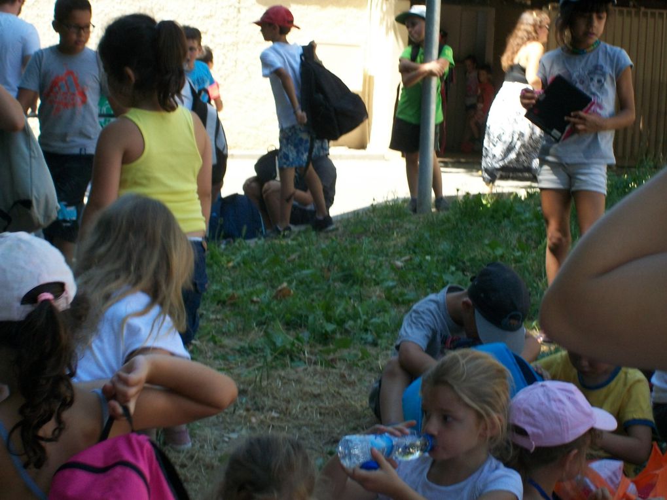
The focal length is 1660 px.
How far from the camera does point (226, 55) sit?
25736mm

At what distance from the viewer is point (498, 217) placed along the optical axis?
13717 mm

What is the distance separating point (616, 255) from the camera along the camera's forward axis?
146 cm

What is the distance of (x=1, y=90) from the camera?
6817mm

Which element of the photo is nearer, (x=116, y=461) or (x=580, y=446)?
(x=116, y=461)

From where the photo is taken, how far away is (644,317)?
1.42m

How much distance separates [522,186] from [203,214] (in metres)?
12.5

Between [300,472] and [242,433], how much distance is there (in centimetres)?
311

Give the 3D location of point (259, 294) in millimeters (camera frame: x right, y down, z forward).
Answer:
(-463, 277, 10390)

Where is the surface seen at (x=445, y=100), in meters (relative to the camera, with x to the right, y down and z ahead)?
(1.74, -2.33, 25.83)

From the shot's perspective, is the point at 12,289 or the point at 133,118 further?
the point at 133,118

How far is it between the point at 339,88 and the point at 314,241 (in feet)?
4.90

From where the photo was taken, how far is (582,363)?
596 centimetres

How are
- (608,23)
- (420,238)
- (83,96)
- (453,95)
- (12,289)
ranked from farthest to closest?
(453,95)
(608,23)
(420,238)
(83,96)
(12,289)

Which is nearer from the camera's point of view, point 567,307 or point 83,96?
point 567,307

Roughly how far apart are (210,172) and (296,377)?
1459 mm

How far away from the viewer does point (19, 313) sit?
3.19 m

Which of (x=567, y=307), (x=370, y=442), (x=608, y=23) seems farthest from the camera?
(x=608, y=23)

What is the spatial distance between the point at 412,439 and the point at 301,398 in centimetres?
284

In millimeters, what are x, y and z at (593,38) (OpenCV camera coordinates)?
(1411, -1150, 9013)

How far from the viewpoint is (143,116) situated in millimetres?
6185

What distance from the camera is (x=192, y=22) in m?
25.4

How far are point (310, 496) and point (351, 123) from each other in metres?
10.2
